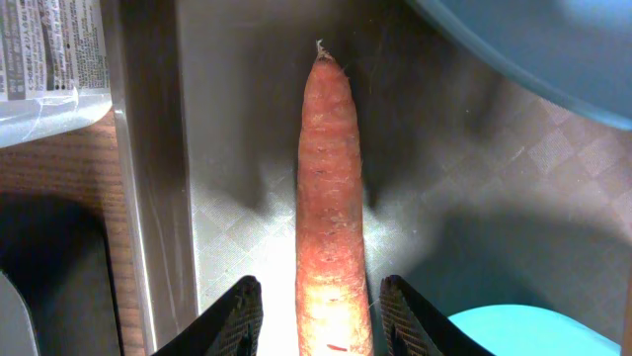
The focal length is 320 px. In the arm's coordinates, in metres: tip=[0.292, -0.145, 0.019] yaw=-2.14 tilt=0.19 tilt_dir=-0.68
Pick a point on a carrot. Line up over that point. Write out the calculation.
Carrot: at (332, 301)
Where the gripper would land: (315, 283)
Gap right in the image: about 0.005 m
Gap up in the image: about -0.006 m
Image right, in the arm's axes = (cos(yaw), sin(yaw)) = (cos(-2.14), sin(-2.14)) = (-0.539, -0.842)
Image up, in the arm's axes = (-sin(yaw), cos(yaw)) = (0.842, -0.539)
Move = gap right * image right + gap up * image up = 0.005 * (-0.539, -0.842) + (-0.006) * (0.842, -0.539) = (-0.008, -0.001) m
Target = tip + move = (0.292, -0.145) + (-0.008, -0.001) = (0.284, -0.146) m
Distance to move = sqrt((-0.008)^2 + (-0.001)^2) = 0.008 m
Lined up already (within 0.02 m)? 0.008 < 0.02, so yes
